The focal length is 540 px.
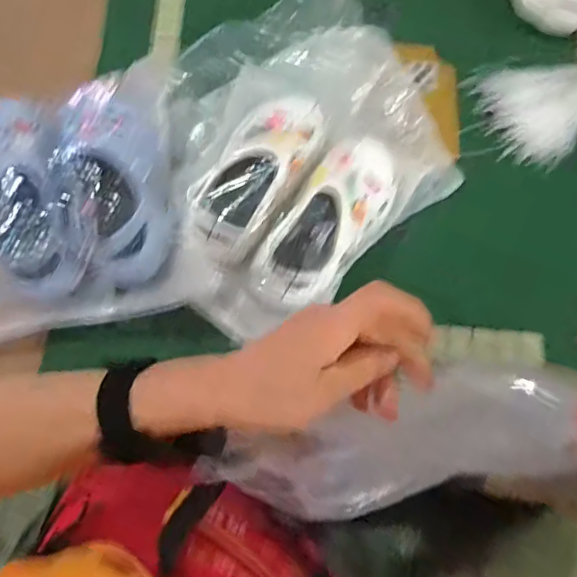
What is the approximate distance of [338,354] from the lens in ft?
0.994

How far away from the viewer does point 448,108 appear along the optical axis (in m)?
0.789

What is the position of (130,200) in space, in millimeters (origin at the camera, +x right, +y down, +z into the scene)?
(-182, -103, 598)

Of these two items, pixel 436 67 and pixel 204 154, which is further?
pixel 436 67

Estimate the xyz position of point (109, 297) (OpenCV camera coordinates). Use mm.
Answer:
(-222, 7, 663)

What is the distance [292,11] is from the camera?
27.49 inches

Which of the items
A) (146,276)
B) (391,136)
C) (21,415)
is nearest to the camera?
(21,415)

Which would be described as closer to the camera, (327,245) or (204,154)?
(327,245)

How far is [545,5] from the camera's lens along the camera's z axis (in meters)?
0.801

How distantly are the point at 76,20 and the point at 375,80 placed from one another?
20.92 inches

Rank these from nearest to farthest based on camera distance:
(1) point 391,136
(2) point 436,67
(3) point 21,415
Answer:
1. (3) point 21,415
2. (1) point 391,136
3. (2) point 436,67

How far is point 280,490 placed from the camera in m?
0.486

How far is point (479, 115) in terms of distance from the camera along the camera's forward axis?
80.3 cm

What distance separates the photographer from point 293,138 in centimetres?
64.9

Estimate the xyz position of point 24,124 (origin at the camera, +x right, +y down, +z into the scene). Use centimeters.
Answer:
(-33.2, -20.6, 63.0)

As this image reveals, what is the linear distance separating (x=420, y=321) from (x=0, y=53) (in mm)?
807

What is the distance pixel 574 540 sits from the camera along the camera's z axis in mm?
701

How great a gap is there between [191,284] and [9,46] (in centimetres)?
52.4

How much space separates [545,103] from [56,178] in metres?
0.704

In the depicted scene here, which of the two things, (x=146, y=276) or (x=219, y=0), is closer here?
(x=146, y=276)

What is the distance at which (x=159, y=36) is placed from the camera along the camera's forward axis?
0.738 meters

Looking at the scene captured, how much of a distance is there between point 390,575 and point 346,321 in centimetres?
97.3

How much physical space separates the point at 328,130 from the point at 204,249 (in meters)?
0.236
